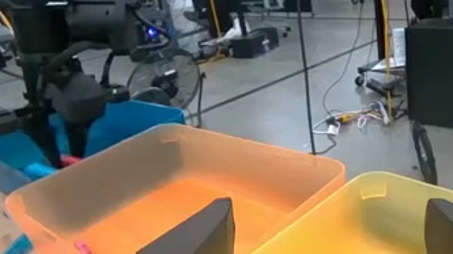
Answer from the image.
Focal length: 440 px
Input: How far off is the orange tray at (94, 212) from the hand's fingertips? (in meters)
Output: About 0.409 meters from the orange tray at (94, 212).
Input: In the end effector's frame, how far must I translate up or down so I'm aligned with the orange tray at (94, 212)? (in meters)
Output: The gripper should go 0.171 meters down.
